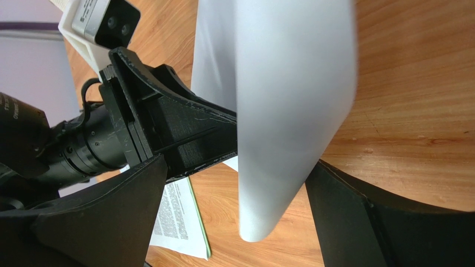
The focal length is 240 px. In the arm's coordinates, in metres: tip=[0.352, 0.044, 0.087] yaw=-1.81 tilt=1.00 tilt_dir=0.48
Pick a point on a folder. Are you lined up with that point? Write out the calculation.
Folder: at (199, 226)
Going straight down, the gripper lands at: (298, 140)
Gap right in the picture ~ -0.155 m
Gap up in the picture ~ -0.153 m
Picture right, in the arm's axes = (cos(yaw), sin(yaw)) = (cos(-1.81), sin(-1.81)) = (-0.237, -0.972)
Picture up, in the arm's axes = (-sin(yaw), cos(yaw)) = (0.972, -0.237)
Move = gap right * picture right + gap up * picture up = -0.155 * (-0.237, -0.972) + (-0.153) * (0.972, -0.237) = (-0.112, 0.187) m
Target = tip + move = (0.352, 0.044) + (-0.112, 0.187) = (0.240, 0.231) m
Length of the move = sqrt((-0.112)**2 + 0.187**2) = 0.218 m
Lined up (within 0.02 m)? 0.218 >= 0.02, so no
